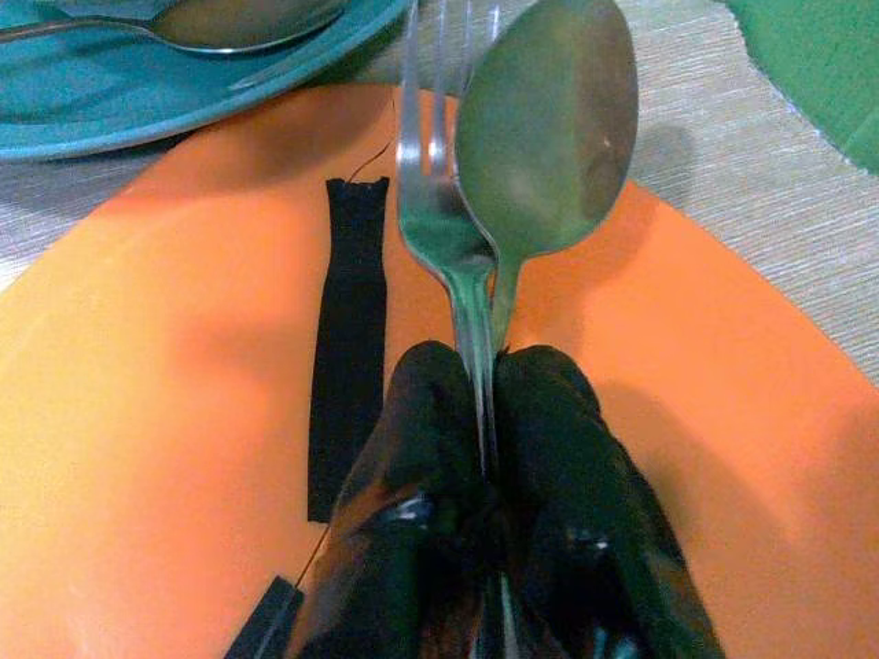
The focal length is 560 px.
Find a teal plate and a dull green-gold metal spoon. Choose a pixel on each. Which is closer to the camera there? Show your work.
Teal plate: at (84, 92), depth ~ 16.0 cm
Dull green-gold metal spoon: at (547, 113), depth ~ 11.0 cm
Comparison: 11.0 < 16.0
Closer to the camera: dull green-gold metal spoon
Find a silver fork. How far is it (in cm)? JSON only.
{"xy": [437, 227], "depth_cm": 11.5}
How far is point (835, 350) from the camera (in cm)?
12.9
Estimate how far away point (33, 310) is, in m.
0.124
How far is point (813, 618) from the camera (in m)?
0.103
